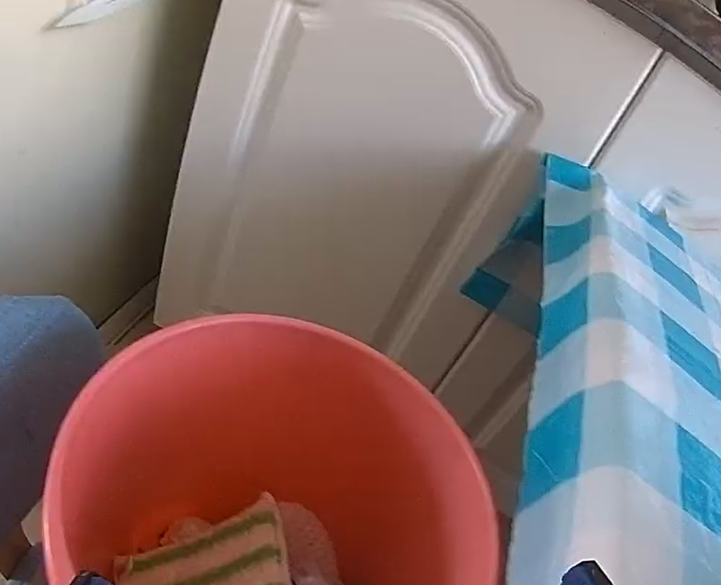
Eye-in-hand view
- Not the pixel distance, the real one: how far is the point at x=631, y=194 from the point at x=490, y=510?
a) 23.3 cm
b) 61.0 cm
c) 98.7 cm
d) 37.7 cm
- d
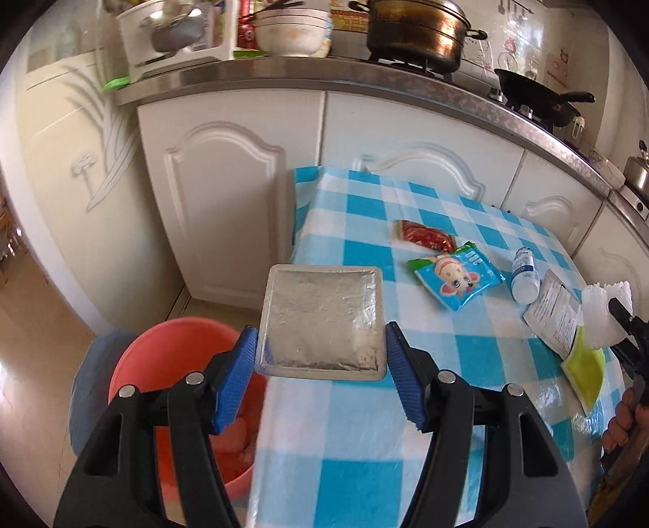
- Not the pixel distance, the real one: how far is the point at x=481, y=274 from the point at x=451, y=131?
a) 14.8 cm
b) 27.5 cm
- b
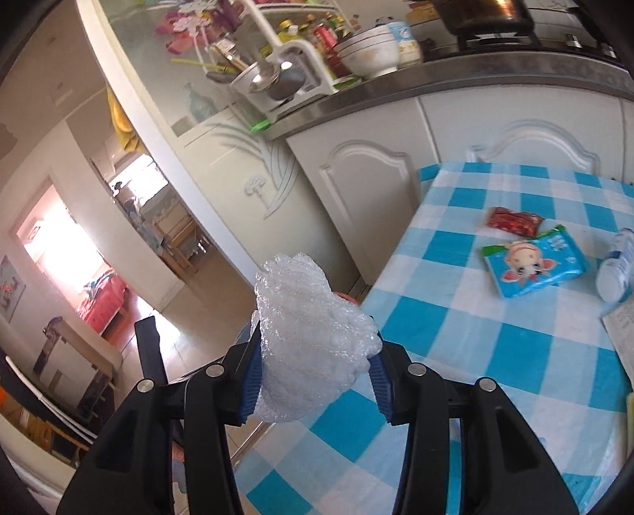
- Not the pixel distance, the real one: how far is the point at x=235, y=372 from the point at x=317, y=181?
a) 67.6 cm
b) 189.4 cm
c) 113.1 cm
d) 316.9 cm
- a
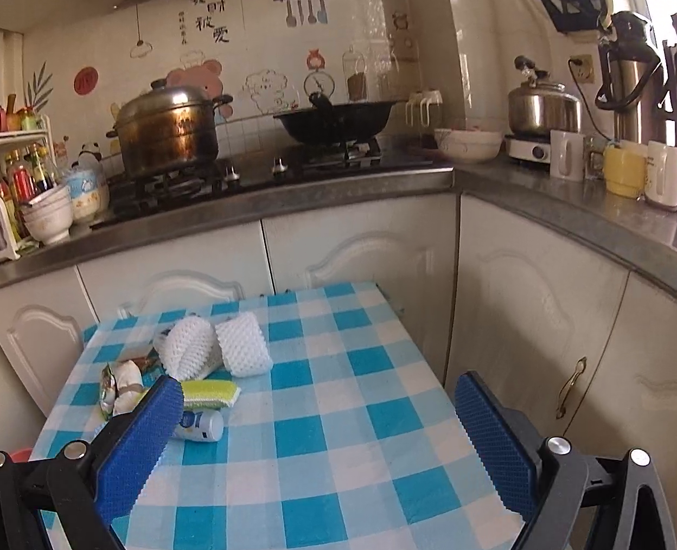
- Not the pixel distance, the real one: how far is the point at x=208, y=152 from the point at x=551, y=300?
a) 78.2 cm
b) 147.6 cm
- a
